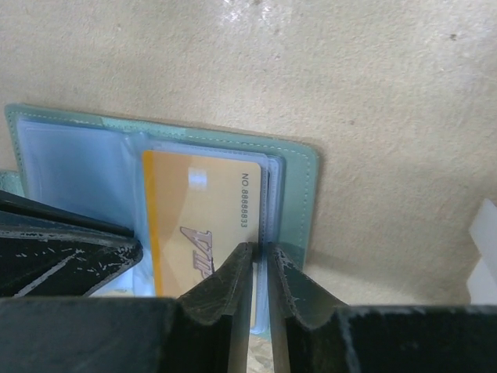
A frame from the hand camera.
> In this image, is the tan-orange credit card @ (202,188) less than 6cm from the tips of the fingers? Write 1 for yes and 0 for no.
1
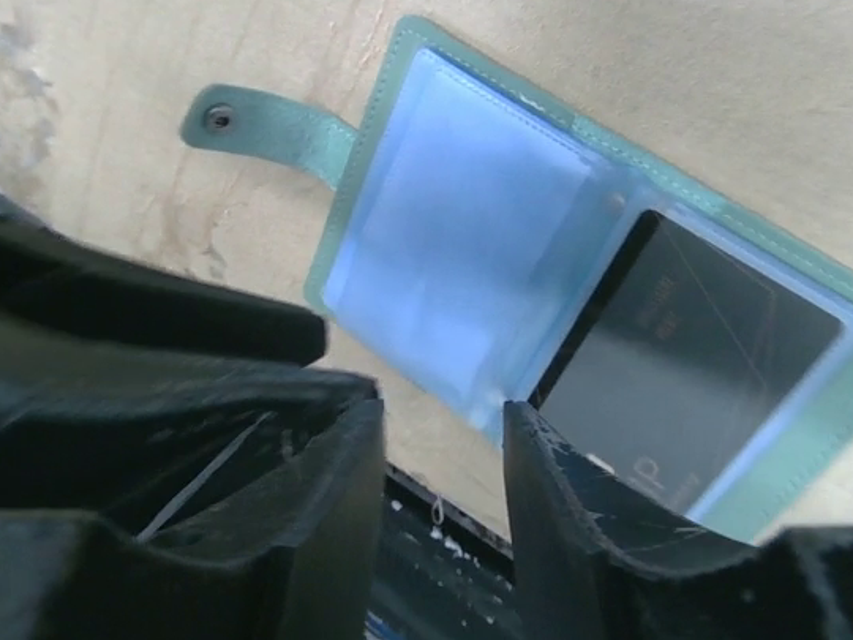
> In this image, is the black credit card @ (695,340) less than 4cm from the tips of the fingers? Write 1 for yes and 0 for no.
0
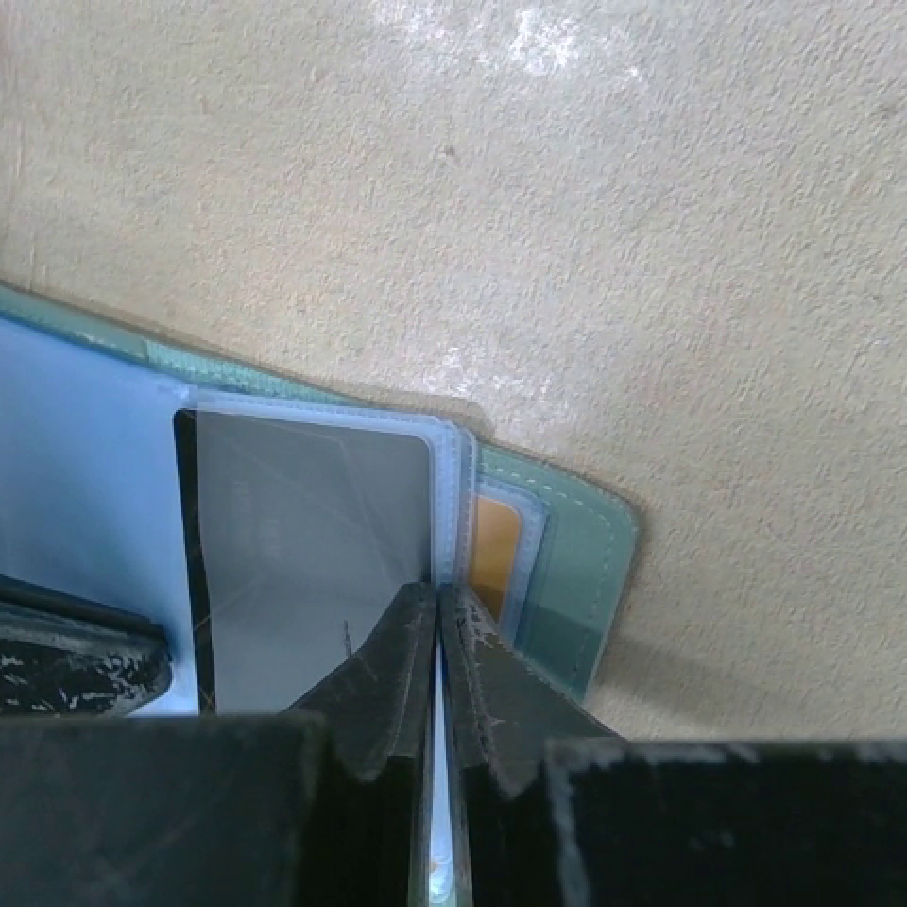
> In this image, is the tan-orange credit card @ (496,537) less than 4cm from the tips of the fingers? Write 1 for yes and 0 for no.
1
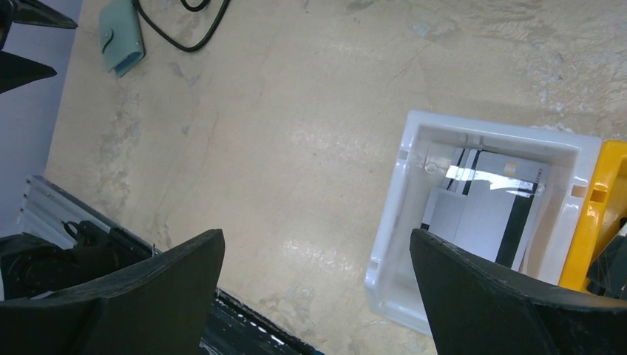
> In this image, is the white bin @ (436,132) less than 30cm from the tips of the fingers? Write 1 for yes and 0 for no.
1
